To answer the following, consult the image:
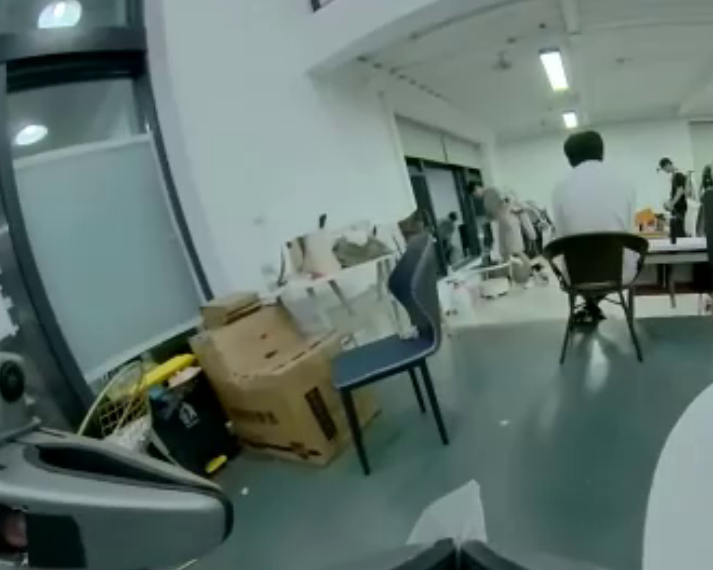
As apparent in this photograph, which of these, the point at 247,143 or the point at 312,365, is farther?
the point at 247,143

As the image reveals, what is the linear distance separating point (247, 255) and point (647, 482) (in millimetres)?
2349

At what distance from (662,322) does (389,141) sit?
3206 mm

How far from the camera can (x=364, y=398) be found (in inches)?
63.86

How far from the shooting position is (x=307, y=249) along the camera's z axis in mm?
1867

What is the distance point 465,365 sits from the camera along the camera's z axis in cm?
186.5

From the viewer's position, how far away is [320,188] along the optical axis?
2.792 m

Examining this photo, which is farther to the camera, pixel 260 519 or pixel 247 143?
pixel 247 143

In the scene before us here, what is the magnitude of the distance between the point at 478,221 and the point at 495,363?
4.645 meters

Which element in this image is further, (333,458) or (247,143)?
(247,143)

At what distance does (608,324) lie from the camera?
1.720m

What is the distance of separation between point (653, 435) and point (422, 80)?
447.8 cm

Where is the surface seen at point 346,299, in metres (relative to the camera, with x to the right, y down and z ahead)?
(-0.064, 0.090, 2.207)

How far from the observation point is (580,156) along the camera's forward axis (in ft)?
4.732

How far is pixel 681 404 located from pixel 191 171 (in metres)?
2.748

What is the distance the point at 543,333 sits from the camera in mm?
1936

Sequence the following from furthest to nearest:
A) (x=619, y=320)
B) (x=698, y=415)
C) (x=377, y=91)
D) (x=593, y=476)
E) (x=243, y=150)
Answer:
(x=377, y=91) > (x=243, y=150) > (x=619, y=320) > (x=593, y=476) > (x=698, y=415)

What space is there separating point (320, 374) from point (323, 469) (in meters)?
0.428

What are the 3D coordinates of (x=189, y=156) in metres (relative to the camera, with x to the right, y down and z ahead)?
(-0.996, -0.773, 1.988)

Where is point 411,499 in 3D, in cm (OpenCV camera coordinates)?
(15.5, 73.1, 95.6)

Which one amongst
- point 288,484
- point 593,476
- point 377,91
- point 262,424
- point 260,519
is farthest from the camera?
point 377,91

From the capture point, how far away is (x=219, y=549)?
3.426 ft

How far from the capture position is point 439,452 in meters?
1.154
